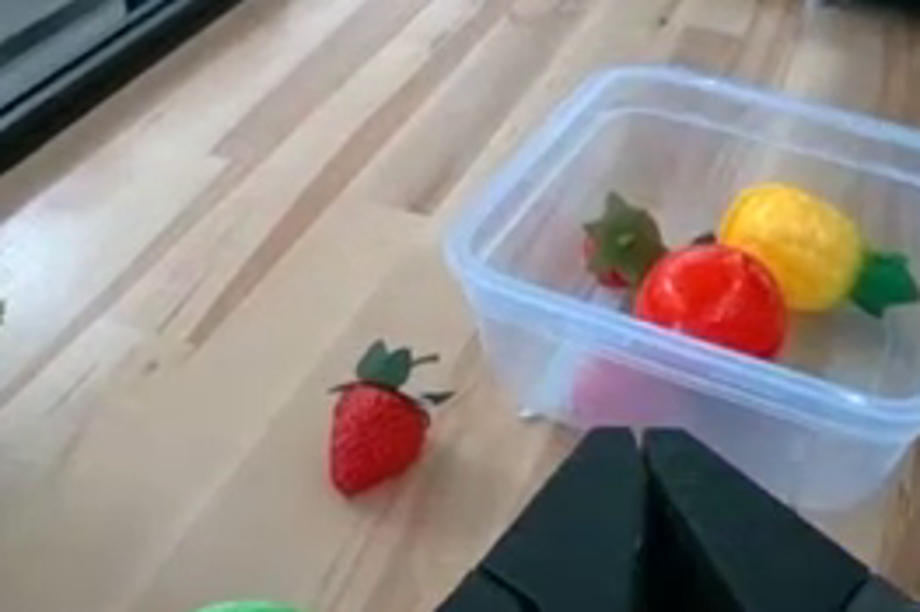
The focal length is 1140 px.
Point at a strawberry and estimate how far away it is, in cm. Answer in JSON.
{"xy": [376, 428], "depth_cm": 36.5}
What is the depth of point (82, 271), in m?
0.447
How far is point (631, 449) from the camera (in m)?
0.101
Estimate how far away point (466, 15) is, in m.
0.655
